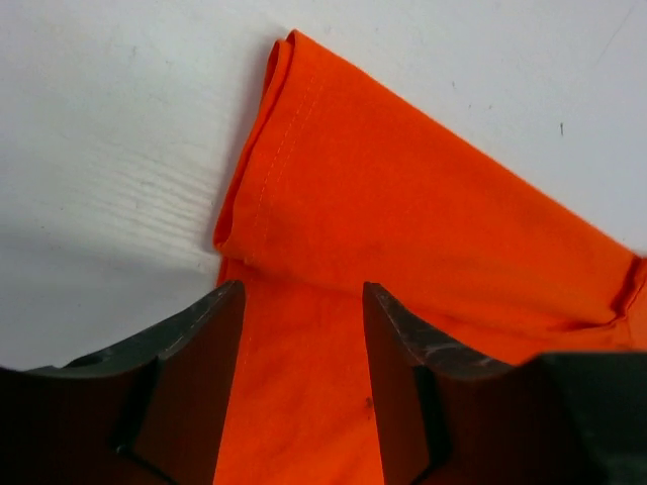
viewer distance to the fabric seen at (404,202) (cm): 22.2
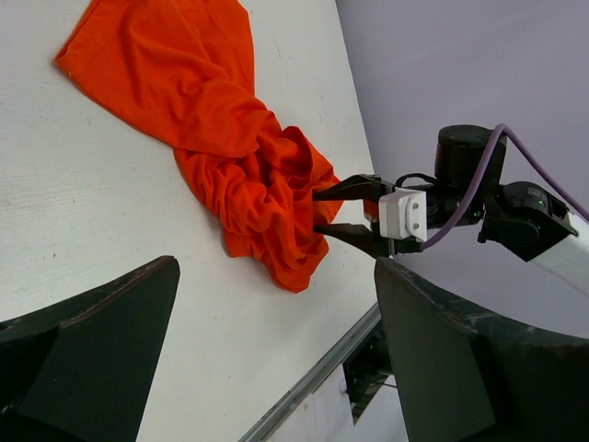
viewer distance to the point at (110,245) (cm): 31.1
